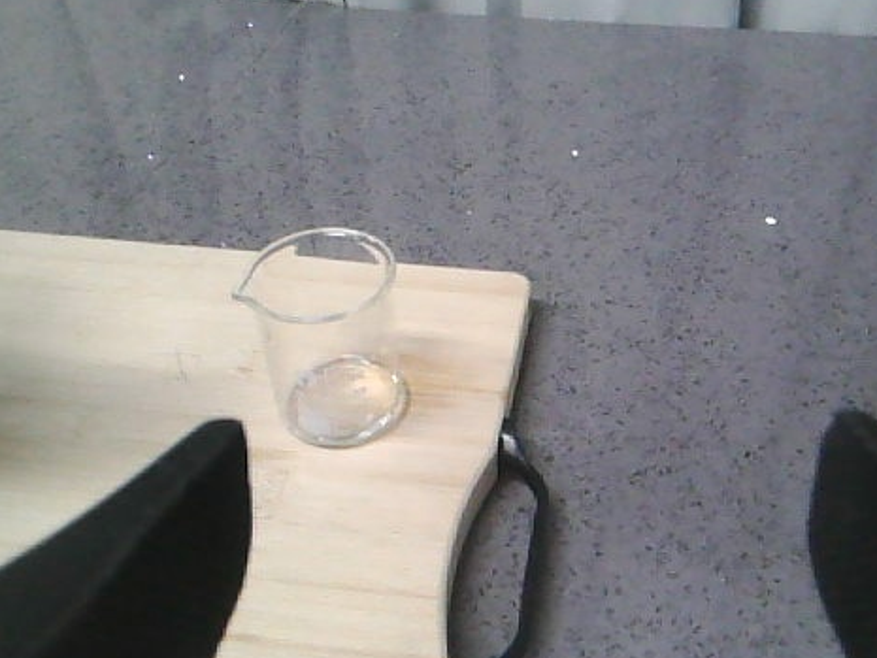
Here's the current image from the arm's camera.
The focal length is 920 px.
| remaining gripper advance to the black loop handle at (521, 551) | 150 millimeters. |
| TCP lateral offset to the black loop handle at (521, 551) | Left by 7 millimeters. |
